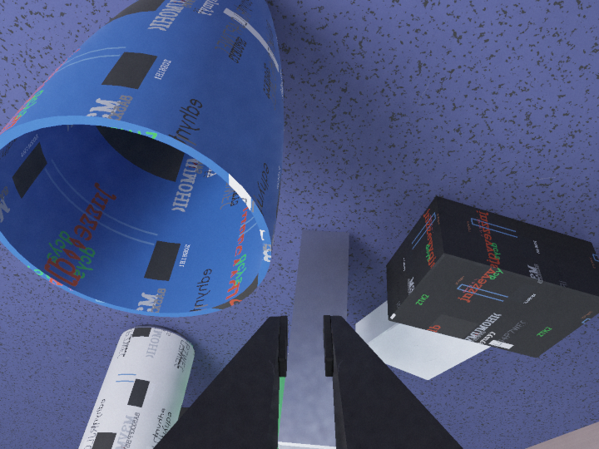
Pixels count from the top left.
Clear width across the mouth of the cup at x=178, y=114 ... 2.5 inches
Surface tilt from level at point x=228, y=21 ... 83°
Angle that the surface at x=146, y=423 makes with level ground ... 90°
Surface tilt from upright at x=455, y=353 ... 90°
